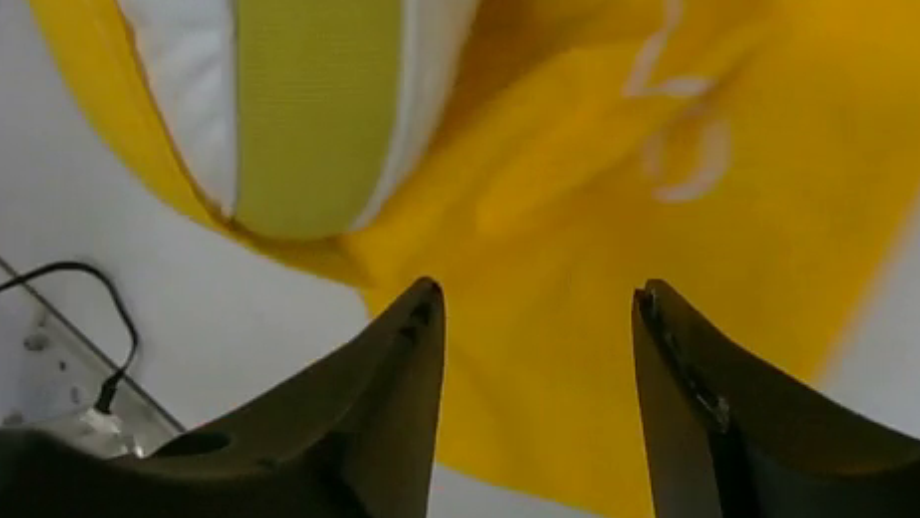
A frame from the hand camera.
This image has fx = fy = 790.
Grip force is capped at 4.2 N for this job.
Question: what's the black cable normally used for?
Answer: It's normally used to carry power or data to a device.

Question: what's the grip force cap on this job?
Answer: The grip force is capped at 4.2 N.

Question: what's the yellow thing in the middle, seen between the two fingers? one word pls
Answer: Cloth

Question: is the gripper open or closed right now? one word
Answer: Open

Question: Suppose you drive the end effector forward by 10 inches. Would you still come up short of the spot located at (799, 8)? True or false?
Answer: false

